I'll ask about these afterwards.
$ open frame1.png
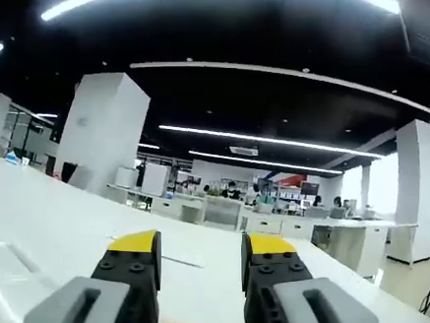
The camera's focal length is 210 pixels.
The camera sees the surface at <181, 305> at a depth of 0.27 m.
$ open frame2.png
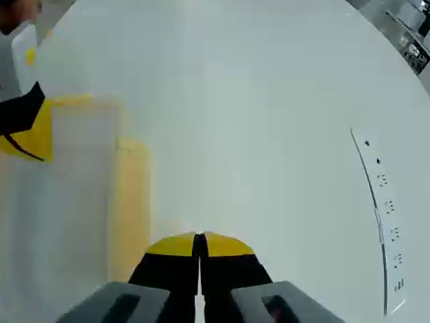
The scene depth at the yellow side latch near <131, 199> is 0.19 m.
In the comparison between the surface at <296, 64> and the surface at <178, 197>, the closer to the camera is the surface at <178, 197>.
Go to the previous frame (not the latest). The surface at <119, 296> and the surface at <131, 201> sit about 3.30 m from each other.
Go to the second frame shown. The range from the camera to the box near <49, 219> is 0.16 m.
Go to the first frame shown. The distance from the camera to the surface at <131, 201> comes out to 3.04 m.
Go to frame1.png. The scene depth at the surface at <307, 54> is 2.26 m.
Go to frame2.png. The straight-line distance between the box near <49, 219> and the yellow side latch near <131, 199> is 0.10 m.
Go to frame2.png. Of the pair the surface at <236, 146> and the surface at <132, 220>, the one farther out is the surface at <236, 146>.
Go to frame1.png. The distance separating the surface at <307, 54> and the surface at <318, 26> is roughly 0.50 m.
